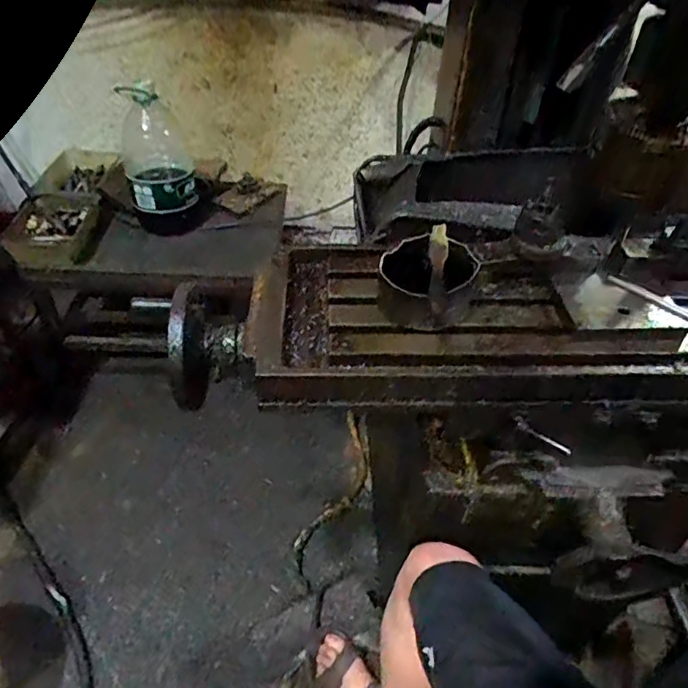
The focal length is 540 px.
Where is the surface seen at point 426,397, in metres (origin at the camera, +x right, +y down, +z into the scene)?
(0.090, 0.058, 0.591)

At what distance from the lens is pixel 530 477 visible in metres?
0.678

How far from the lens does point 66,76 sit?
5.254ft

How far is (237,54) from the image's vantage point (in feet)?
5.099

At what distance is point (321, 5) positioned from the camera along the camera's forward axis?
140.9cm

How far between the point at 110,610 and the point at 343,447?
27.16 inches

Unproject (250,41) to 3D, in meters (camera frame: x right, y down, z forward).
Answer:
(-0.263, -0.847, 1.523)

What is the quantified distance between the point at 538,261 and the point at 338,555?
92.9cm

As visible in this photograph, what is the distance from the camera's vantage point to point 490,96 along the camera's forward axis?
86.2 cm

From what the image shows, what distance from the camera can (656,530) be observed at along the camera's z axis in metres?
0.928

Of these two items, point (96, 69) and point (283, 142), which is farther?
point (283, 142)

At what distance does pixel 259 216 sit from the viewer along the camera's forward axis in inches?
62.35

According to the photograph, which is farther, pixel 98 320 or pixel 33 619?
pixel 98 320

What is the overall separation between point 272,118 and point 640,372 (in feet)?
4.702

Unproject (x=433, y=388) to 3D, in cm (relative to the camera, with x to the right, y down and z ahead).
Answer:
(9.6, 4.8, 58.4)

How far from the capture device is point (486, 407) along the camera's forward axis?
59.6cm

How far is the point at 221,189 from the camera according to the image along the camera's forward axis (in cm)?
152.3

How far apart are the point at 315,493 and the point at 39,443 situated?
2.553ft

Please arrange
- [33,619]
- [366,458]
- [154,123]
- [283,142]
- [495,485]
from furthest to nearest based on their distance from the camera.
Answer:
[283,142] → [366,458] → [154,123] → [33,619] → [495,485]

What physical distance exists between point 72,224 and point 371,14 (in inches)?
36.46

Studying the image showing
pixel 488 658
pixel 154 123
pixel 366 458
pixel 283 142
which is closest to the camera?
pixel 488 658

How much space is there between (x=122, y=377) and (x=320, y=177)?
907 mm

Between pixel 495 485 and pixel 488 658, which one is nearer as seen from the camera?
pixel 488 658
